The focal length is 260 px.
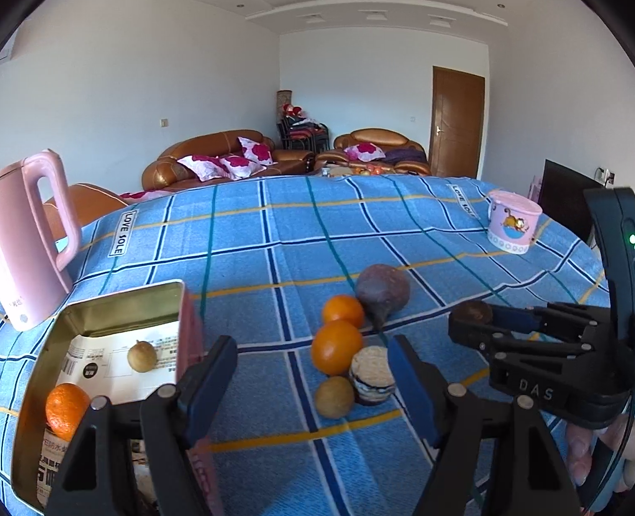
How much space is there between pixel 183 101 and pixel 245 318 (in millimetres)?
3039

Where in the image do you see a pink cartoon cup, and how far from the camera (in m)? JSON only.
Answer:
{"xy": [513, 228], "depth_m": 0.321}

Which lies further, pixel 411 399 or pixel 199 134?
pixel 199 134

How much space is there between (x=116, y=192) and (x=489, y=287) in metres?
2.606

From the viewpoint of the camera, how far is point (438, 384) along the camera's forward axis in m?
0.075

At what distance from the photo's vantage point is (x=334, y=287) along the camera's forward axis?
0.261 meters

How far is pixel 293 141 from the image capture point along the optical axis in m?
3.678

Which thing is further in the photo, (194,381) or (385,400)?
(385,400)

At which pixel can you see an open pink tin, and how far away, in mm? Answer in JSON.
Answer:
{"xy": [123, 305], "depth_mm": 182}

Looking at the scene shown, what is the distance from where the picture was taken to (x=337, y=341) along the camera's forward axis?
0.163 m

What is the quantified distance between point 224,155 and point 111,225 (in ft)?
8.585

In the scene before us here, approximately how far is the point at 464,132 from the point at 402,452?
4.540 metres

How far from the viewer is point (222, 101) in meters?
2.735

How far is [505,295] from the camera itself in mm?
235

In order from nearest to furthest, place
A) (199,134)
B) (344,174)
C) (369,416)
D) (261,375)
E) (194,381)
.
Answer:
(194,381) < (369,416) < (261,375) < (344,174) < (199,134)

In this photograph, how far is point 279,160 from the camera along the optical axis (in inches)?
122.42

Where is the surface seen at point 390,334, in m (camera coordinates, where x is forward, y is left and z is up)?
(0.206, -0.063, -0.065)

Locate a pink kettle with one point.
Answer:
(22, 246)

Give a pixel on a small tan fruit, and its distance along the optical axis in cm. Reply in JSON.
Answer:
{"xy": [142, 355], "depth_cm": 15.2}

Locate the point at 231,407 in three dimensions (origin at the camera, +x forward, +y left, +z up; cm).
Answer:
(14.4, 5.8, -10.0)

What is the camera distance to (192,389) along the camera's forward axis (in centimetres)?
7.0
